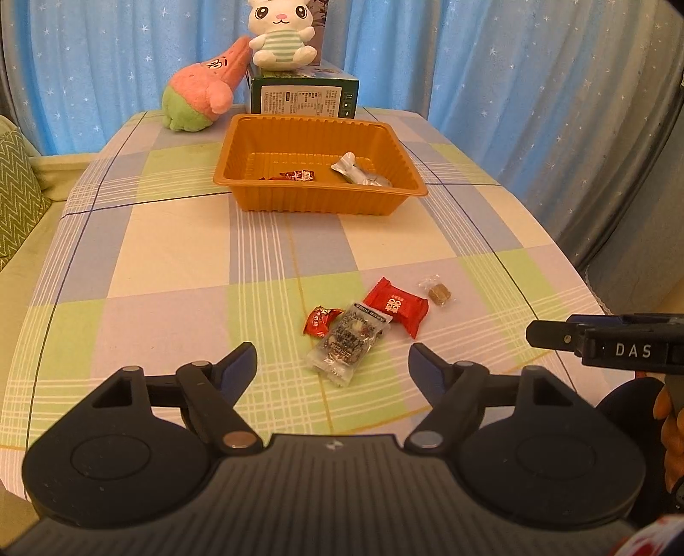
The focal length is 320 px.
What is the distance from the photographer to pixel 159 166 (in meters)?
0.464

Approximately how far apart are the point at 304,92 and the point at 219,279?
391 mm

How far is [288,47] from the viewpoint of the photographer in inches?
18.54

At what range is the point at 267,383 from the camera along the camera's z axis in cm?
26.3

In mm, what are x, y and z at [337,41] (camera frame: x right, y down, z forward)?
(10, -586, 665)

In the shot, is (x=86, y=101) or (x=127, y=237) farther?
(x=86, y=101)

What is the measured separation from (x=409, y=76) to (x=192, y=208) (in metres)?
0.733

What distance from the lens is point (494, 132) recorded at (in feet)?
2.834

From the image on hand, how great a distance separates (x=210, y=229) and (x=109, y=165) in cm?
30.0

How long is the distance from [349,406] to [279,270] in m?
0.169

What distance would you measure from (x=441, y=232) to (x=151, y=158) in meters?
0.508

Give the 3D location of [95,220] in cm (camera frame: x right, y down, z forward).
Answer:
(-34.3, -7.2, 36.2)

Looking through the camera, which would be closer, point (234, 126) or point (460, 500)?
point (460, 500)

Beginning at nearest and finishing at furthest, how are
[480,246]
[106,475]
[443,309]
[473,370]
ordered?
1. [106,475]
2. [473,370]
3. [443,309]
4. [480,246]

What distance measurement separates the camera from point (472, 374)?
88 mm

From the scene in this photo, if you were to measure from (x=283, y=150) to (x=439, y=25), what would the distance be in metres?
0.583

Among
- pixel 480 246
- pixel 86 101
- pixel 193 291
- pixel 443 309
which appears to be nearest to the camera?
pixel 193 291

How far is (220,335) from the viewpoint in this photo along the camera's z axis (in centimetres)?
28.7

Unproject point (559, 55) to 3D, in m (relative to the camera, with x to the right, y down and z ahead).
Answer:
(0.728, -0.695, 0.656)

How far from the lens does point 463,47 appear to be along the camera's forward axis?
2.347ft

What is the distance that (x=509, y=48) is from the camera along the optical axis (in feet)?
2.164

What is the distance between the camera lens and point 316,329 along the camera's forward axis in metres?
0.294

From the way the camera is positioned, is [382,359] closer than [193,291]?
Yes
